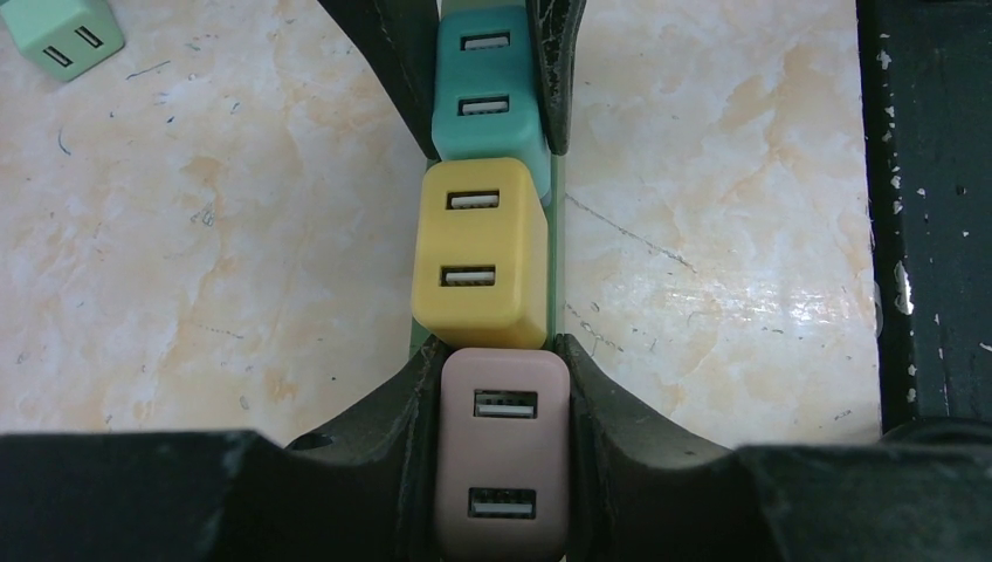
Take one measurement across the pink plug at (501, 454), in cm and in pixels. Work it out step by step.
Actual size ~ 2.5 cm
Endpoints: (438, 454), (569, 454)
Size in the image = 569 - 438 = 131 px
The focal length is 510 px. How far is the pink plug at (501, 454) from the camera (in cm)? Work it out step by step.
Depth = focal length * actual size / size in the image = 510 * 2.5 / 131 = 9.7 cm
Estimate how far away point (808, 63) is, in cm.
20.2
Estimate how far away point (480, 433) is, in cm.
9.6
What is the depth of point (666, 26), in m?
0.218
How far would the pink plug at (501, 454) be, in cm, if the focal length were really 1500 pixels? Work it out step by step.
Depth = focal length * actual size / size in the image = 1500 * 2.5 / 131 = 28.6 cm
